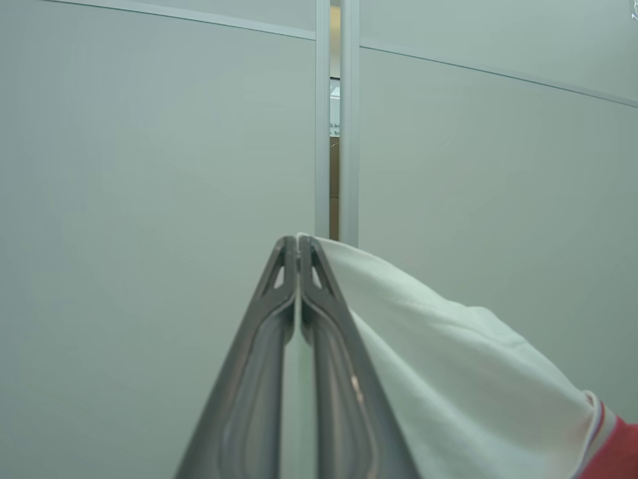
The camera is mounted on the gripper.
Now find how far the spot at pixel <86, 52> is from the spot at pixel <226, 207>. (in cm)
35.1

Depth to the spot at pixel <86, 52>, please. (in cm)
49.1

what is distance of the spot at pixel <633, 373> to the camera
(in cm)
85.4

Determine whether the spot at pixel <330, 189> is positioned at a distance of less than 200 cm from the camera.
yep

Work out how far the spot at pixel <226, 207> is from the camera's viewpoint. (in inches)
22.3

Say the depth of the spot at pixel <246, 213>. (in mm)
577

